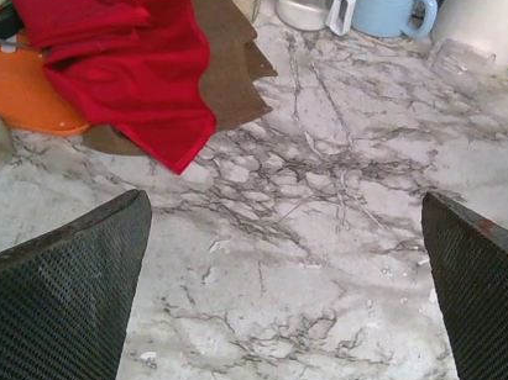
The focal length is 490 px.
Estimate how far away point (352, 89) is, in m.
0.614
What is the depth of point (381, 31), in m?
0.687
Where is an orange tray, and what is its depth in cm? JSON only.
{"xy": [8, 84], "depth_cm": 48.7}
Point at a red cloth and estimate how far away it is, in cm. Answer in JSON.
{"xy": [129, 57], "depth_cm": 47.6}
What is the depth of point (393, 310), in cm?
42.8
